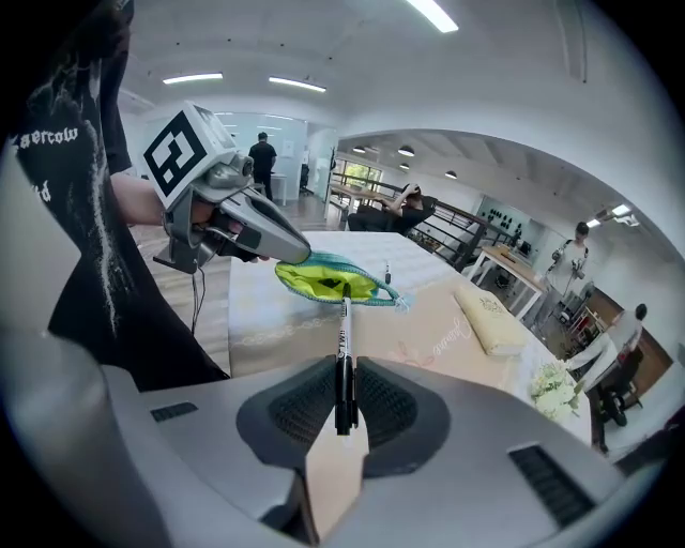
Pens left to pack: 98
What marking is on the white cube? It has a black-and-white square marker pattern.
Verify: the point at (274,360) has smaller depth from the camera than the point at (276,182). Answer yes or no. Yes
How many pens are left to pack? 98 pens
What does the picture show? A gripper holds a black-and-white marker at the opening of a green and blue pouch, which another hand-held gripper is holding over a table in a large room with several people.
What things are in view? In view are two grippers, a marker, a green and blue pouch, a table, a yellow cushion-like item, white flowers, railings, ceiling lights and several people.
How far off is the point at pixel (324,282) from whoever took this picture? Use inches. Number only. 7.7
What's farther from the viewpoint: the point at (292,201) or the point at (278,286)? point at (292,201)
